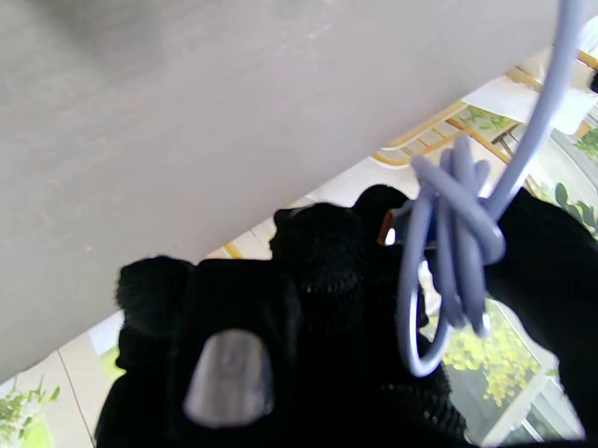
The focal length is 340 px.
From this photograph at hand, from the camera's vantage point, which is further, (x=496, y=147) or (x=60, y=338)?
(x=496, y=147)

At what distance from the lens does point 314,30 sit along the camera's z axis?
17.8 cm

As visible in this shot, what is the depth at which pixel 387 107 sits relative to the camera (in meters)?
0.387

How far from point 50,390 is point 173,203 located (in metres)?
0.330

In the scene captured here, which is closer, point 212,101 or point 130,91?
point 130,91

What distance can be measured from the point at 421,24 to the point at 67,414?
539 millimetres

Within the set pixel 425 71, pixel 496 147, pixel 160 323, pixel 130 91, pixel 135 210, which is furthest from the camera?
pixel 496 147

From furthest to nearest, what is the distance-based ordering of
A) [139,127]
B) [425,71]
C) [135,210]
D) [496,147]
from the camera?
[496,147] → [425,71] → [135,210] → [139,127]

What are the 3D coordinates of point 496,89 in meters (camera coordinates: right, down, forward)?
(0.369, -0.252, 0.641)

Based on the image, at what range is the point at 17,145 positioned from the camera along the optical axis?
0.409ft

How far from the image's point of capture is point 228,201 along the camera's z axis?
32.8 cm

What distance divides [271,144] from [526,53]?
584 mm

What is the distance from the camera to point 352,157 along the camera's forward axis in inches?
19.56

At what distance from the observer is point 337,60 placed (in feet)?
0.727

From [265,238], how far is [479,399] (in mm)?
377

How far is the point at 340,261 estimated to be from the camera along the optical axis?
6.9 cm

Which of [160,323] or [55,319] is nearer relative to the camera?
[160,323]

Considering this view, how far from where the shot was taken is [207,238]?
39.4cm

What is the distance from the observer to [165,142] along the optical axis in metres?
0.182

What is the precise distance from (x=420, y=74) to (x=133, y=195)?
307 mm

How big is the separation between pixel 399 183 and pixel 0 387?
612 mm

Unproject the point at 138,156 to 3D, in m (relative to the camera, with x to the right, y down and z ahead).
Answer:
(-0.086, -0.036, 0.178)

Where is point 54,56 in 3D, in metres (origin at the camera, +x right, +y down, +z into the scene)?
(-0.078, -0.054, 0.105)
